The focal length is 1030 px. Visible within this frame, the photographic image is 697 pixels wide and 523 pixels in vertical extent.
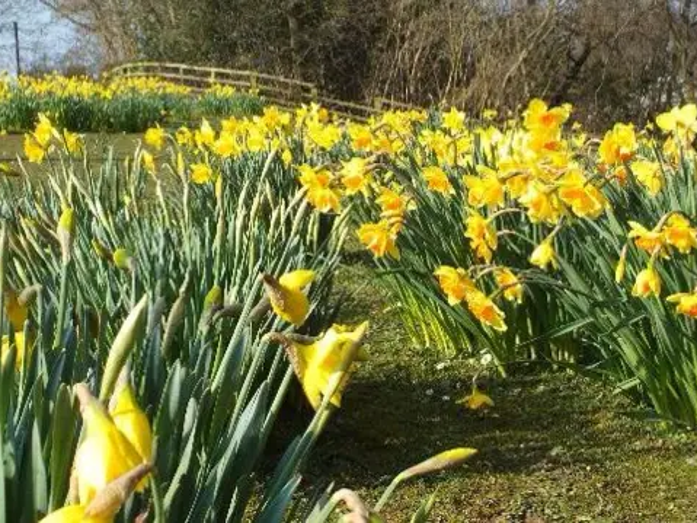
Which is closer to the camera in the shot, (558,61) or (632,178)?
(632,178)

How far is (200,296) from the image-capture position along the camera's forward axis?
2.49 metres

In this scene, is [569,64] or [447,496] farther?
[569,64]

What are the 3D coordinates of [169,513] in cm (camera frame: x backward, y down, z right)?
(-114, 28, -20)

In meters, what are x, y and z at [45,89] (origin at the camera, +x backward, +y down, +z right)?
(-14.05, -2.34, -4.13)

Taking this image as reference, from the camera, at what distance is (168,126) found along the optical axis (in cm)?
1478

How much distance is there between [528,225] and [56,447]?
92.5 inches

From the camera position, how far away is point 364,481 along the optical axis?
2438 millimetres

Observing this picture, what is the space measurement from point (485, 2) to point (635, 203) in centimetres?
1277

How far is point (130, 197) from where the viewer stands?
3.30m

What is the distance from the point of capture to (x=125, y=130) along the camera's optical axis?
13.7 meters

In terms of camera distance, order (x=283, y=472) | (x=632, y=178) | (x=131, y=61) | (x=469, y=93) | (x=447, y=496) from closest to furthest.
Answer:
1. (x=283, y=472)
2. (x=447, y=496)
3. (x=632, y=178)
4. (x=469, y=93)
5. (x=131, y=61)

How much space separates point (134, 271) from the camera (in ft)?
6.37

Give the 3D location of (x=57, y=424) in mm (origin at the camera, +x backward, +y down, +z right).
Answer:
(-944, 149, -267)

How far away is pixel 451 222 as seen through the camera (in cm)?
329

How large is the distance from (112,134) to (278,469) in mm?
12846

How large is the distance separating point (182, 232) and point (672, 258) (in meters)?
1.35

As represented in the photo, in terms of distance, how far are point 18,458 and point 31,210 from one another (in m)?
2.55

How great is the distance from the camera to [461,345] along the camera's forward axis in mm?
3425

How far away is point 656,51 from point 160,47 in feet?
33.4

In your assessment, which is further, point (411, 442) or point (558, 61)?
point (558, 61)

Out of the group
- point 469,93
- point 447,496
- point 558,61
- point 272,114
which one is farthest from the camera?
point 558,61

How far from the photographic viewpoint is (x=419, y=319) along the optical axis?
3.53m
